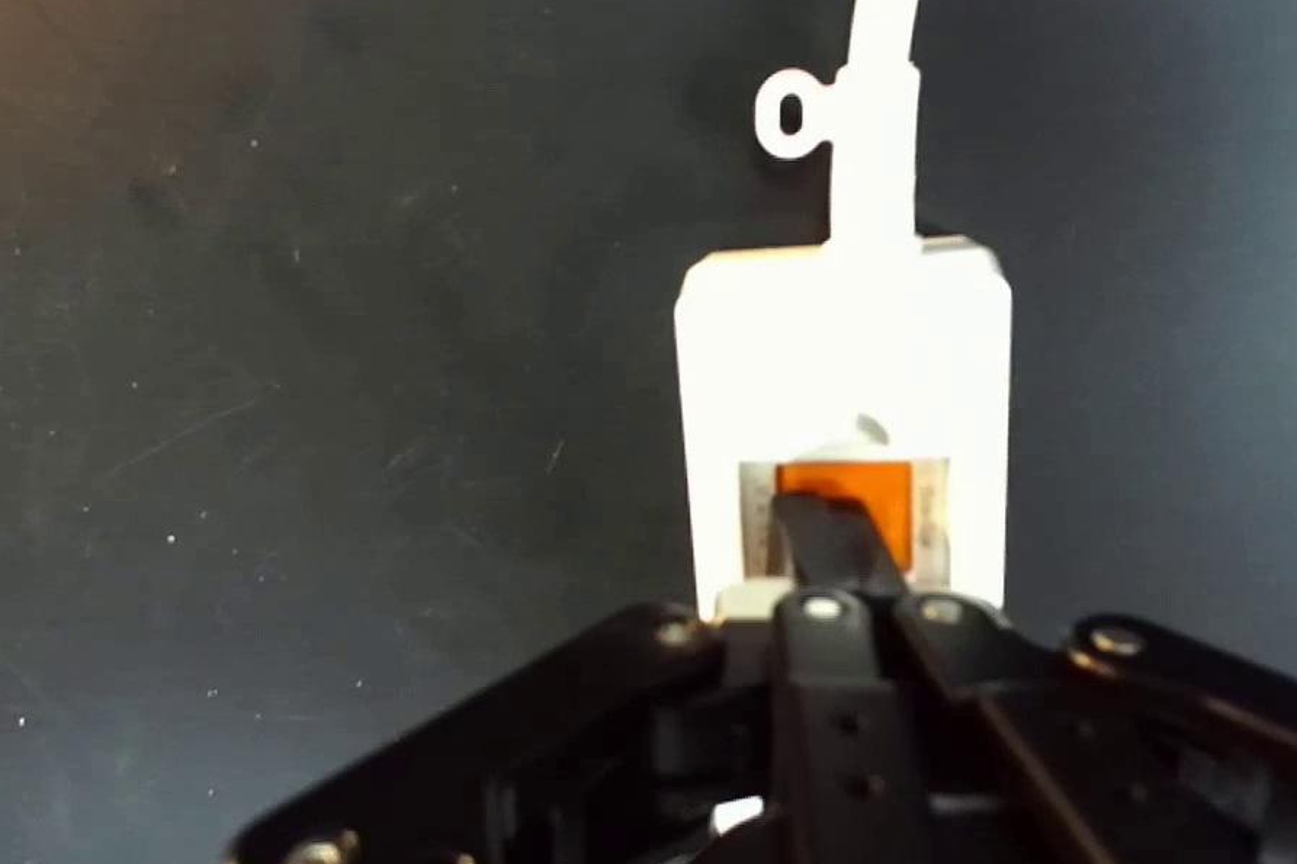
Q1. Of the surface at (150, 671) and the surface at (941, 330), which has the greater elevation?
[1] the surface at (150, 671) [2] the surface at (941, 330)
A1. [2] the surface at (941, 330)

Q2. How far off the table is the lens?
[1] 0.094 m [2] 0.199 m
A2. [2] 0.199 m

